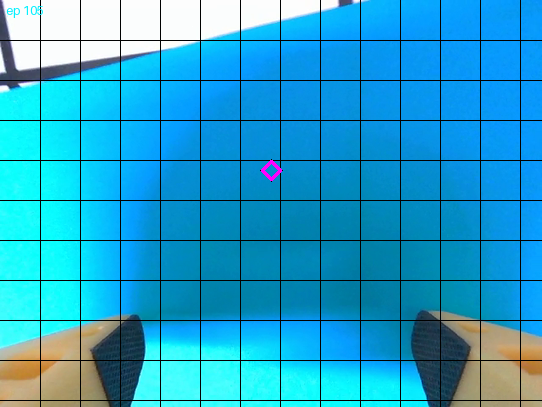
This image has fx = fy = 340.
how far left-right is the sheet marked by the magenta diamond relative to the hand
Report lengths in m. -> Left: 0.002 m.
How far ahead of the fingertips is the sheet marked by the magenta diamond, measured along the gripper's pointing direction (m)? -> 0.023 m.
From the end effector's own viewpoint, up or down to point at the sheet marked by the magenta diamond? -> Up.
